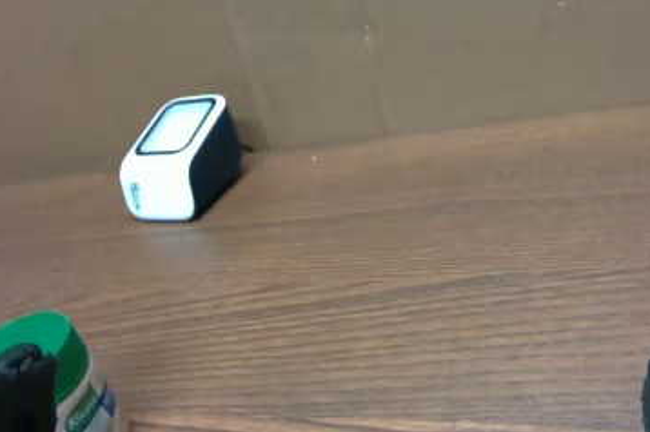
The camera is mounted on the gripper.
From the camera's view, does the jar at [91, 427] add to the count of things on the gripper's right side?
no
Left or right: which direction should I push the jar at [91, 427] to close its gap with the photo's centre line?
right
